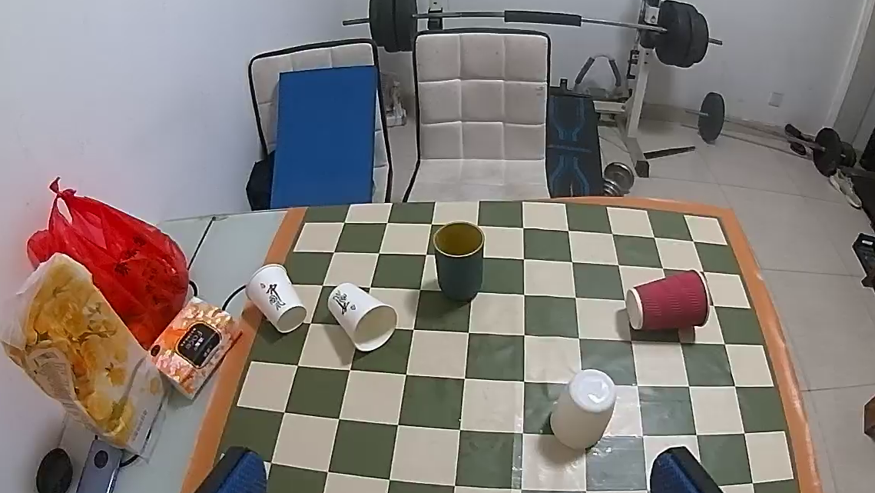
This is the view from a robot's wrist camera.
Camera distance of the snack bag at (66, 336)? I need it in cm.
41.9 cm
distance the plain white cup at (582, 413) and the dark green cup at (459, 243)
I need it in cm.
31.0 cm
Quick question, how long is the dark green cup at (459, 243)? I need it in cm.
11.8 cm
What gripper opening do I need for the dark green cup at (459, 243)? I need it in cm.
6.6 cm
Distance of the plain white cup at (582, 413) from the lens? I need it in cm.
51.6 cm
